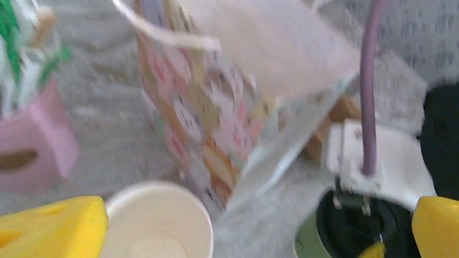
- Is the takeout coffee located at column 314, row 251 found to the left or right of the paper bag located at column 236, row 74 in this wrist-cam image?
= right
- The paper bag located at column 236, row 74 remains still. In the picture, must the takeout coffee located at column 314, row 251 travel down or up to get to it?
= up
